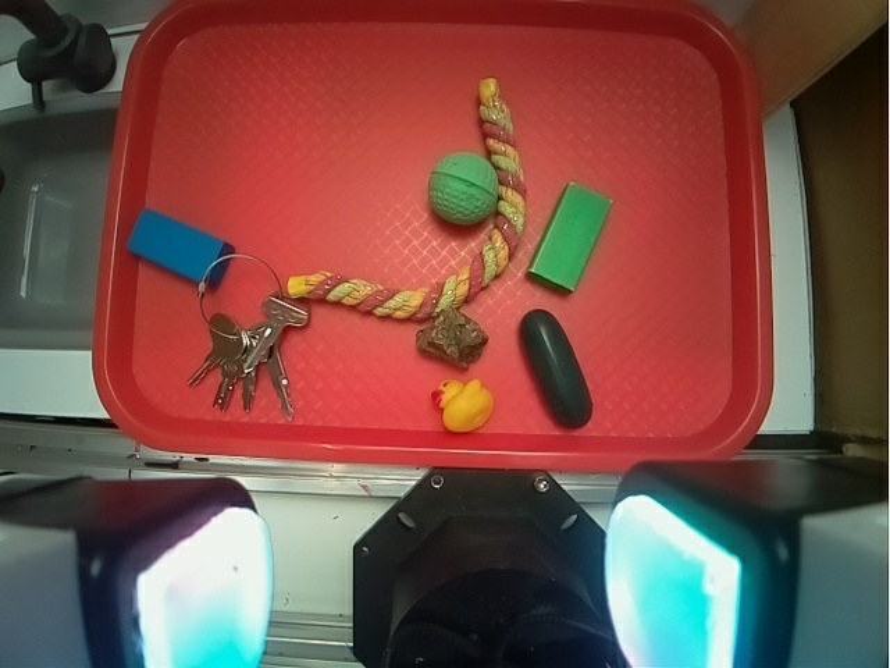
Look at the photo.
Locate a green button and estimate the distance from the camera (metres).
I can't tell, because I don't see any green button.
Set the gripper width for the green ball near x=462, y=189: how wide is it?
0.039 m
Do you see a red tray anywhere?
yes
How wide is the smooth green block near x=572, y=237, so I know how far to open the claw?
0.030 m
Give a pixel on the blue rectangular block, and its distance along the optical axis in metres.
x=178, y=245, 0.280 m
